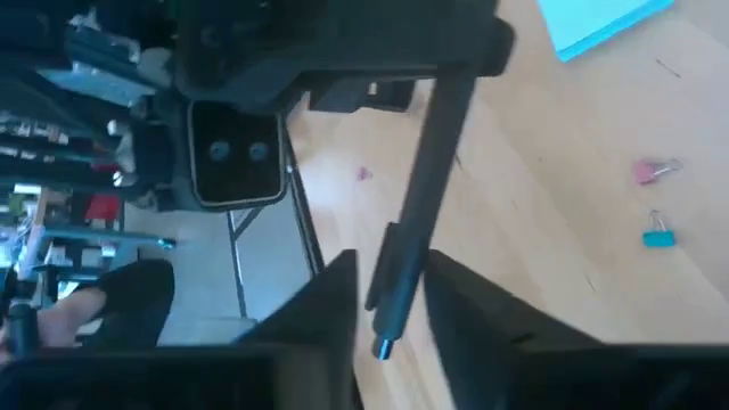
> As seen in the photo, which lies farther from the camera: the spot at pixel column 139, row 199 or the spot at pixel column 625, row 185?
The spot at pixel column 625, row 185
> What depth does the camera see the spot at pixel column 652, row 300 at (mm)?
238 mm
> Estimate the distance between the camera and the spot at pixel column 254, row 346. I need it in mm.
35 mm
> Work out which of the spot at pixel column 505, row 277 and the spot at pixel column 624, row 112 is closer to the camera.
The spot at pixel column 624, row 112
